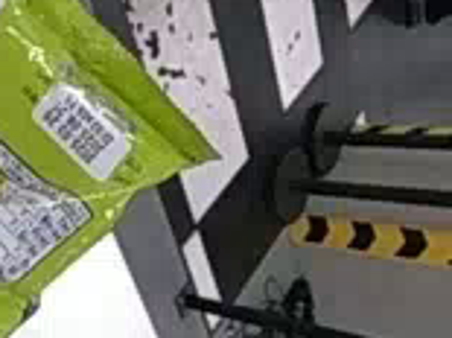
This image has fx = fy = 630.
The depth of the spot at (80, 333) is 2.0 feet.
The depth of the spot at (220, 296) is 7.8 feet.
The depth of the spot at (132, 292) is 2.2 feet.
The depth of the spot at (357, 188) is 8.4 feet.
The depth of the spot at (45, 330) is 1.9 feet.
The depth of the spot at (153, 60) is 6.2 feet.
